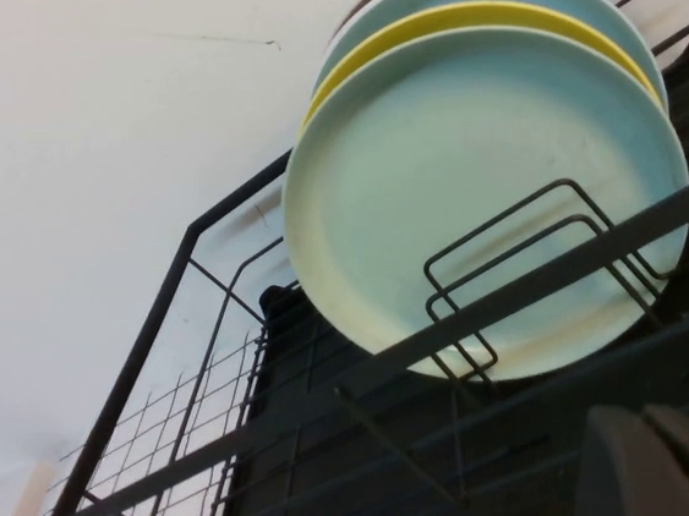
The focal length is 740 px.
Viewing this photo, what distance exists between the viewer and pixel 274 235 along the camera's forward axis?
2.082 ft

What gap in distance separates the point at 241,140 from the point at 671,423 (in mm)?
509

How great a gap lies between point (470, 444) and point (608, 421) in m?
0.260

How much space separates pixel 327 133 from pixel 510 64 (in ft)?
0.304

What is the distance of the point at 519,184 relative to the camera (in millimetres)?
338

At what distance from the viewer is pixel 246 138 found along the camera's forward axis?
583 mm

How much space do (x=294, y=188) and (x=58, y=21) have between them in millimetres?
287

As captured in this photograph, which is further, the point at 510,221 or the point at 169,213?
the point at 169,213

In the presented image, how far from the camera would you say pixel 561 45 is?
296 mm

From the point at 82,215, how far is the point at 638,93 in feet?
1.615

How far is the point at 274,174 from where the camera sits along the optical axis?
0.579m

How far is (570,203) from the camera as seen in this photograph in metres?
0.333

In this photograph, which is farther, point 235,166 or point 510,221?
point 235,166

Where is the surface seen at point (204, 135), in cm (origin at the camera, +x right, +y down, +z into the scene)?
(-11.0, -9.8, 58.5)

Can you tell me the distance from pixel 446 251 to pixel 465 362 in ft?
0.181

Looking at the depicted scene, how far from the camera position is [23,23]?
0.549 metres

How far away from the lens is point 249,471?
0.499 meters

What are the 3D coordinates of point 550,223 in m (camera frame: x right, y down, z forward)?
(0.094, -0.016, 0.340)

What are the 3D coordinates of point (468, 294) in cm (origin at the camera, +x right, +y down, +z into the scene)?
(6.2, 1.8, 36.9)

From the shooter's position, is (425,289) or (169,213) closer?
(425,289)

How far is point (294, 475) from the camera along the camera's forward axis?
460mm
